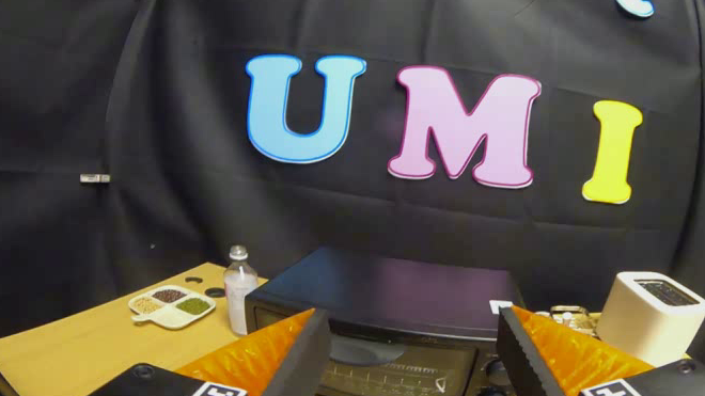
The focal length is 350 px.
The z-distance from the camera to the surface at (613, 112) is 71.0 cm.
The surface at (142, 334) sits 52.0 cm from the camera.
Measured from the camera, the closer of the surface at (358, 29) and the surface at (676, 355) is the surface at (676, 355).
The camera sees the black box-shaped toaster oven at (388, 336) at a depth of 33.7 cm.
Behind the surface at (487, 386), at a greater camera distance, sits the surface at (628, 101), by 38.1 cm.
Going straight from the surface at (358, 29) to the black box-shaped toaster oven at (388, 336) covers 81.8 cm.
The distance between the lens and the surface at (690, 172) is 67.6 cm.
